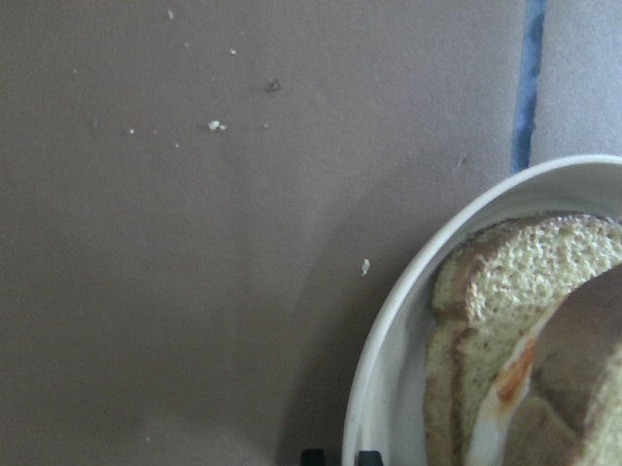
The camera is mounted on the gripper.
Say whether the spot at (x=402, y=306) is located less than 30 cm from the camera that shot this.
Yep.

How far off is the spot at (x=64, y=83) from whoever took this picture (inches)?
~5.1 in.

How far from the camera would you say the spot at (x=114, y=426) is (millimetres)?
~140 mm.

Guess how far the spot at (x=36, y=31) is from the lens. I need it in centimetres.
~12.7 cm.

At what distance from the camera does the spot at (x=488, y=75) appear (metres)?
~0.177 m.

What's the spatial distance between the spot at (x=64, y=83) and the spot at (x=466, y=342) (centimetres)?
~14.7 cm.

